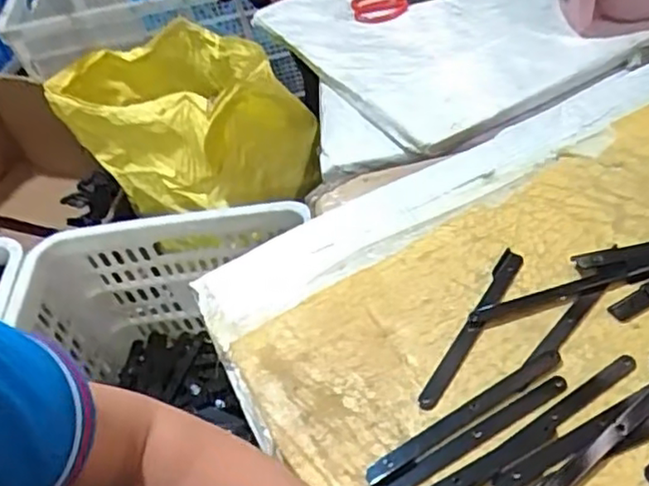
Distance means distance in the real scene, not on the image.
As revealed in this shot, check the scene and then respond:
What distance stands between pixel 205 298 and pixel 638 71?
28.38 inches

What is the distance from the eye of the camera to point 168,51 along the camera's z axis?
1.390 metres

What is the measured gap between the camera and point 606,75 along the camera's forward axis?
0.980m

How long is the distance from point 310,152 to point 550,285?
2.003 ft

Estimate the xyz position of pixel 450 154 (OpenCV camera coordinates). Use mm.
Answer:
(178, -122, 904)

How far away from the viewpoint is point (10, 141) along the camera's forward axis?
1.718 metres

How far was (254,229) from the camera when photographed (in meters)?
1.034

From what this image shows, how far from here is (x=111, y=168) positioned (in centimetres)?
128.2

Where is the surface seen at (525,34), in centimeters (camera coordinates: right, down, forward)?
(33.7, -34.6, 106.9)

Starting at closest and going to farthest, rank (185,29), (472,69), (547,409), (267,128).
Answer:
(547,409) → (472,69) → (267,128) → (185,29)

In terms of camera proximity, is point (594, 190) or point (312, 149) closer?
point (594, 190)

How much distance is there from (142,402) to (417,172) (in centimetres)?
58.1

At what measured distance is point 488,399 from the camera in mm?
591

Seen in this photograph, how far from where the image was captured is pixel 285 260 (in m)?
0.828

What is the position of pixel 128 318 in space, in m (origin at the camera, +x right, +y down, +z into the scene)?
(-0.321, 0.134, 1.182)

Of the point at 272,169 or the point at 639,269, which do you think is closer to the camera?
the point at 639,269

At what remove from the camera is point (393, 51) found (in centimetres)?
108.6

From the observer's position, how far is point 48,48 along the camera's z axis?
2.050 meters

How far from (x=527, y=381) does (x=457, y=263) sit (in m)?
0.176

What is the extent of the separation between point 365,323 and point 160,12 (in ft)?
5.332

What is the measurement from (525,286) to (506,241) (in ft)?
0.244

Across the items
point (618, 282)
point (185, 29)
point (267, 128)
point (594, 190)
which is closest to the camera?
point (618, 282)

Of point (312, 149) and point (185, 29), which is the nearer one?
point (312, 149)
